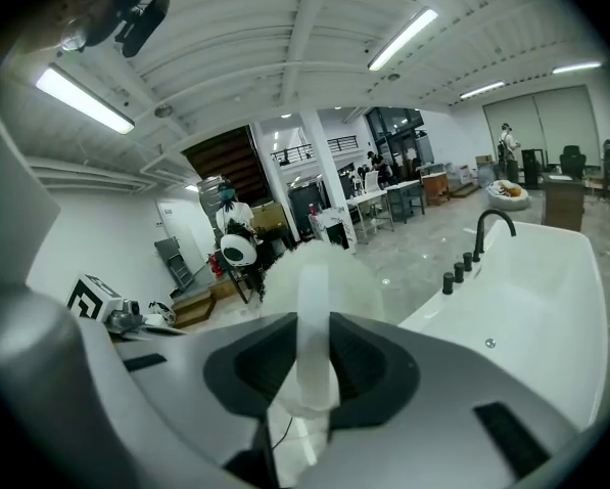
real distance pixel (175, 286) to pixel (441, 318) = 3.86 meters
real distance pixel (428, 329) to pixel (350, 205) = 2.45 meters
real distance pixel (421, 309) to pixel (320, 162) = 2.62 meters
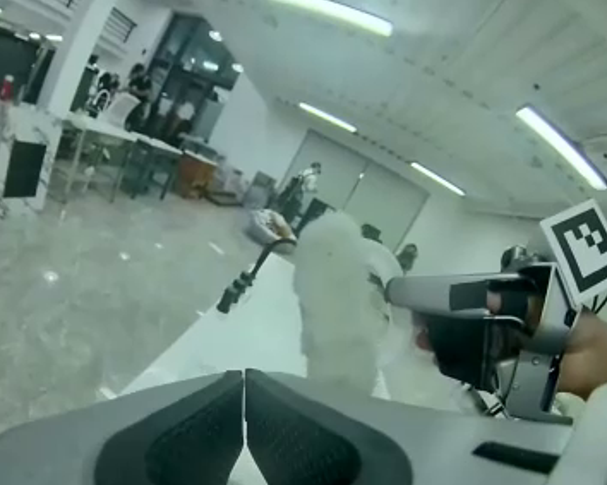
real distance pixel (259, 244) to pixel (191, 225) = 1.15 meters
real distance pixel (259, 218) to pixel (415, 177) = 3.70 meters
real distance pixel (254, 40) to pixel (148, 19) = 4.96 meters
